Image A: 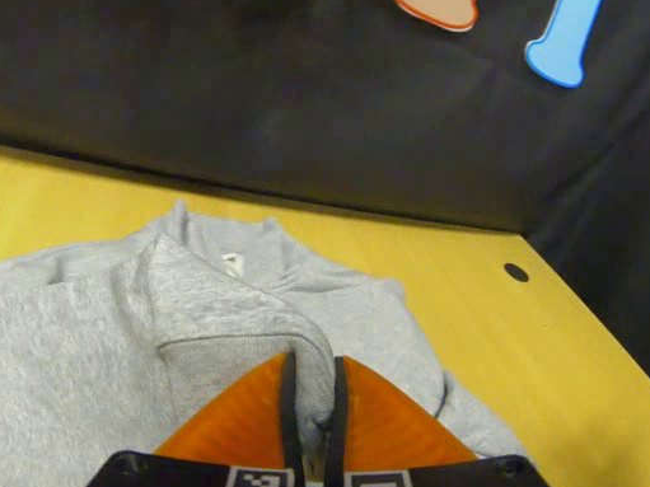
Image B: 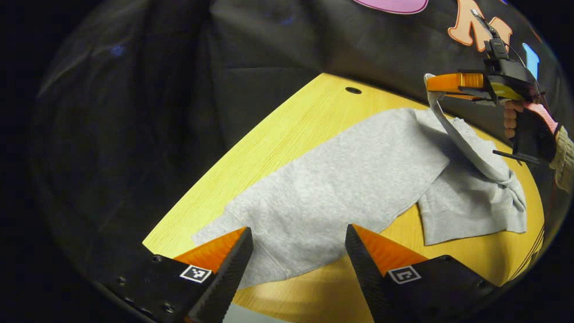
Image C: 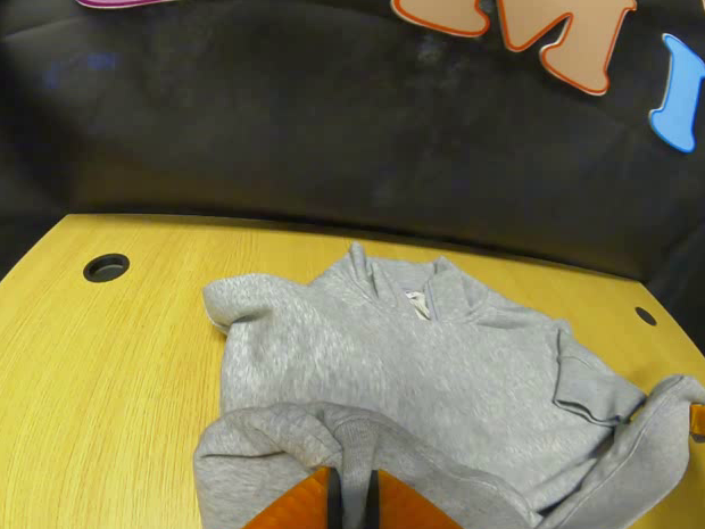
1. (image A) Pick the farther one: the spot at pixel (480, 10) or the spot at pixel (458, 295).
spot at pixel (458, 295)
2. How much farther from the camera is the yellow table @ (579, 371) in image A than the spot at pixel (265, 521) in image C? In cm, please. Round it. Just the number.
38
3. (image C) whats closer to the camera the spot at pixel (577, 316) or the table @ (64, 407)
table @ (64, 407)
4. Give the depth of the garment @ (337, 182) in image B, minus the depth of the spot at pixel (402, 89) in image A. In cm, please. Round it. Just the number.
-23
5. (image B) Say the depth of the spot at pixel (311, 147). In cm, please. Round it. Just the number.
29
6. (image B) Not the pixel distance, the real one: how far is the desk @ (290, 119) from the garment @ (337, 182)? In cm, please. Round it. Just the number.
18
